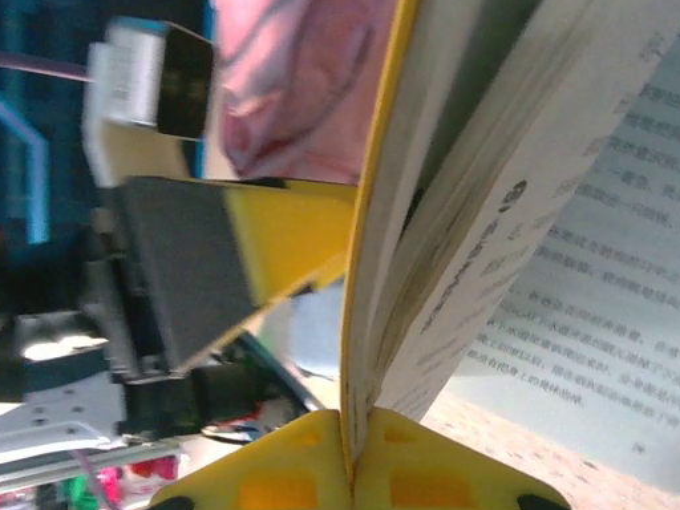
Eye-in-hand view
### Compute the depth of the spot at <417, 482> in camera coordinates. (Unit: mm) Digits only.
72

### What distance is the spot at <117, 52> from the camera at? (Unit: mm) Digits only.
198

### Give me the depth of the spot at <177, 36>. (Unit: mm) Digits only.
201

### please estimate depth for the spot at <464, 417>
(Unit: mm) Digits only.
320

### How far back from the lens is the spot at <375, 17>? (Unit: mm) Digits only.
315

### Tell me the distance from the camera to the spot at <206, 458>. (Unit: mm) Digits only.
743

